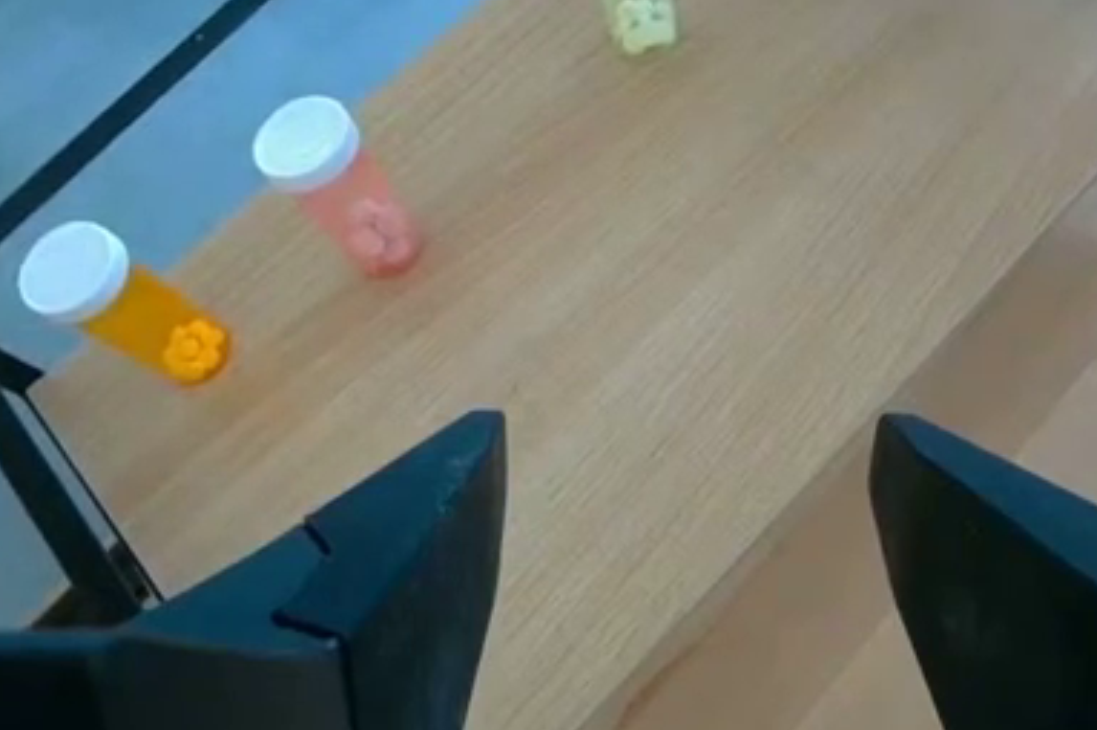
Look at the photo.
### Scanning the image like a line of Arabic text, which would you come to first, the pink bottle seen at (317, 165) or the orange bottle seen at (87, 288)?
the pink bottle

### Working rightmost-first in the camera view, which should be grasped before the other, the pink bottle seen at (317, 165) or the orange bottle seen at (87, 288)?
the pink bottle

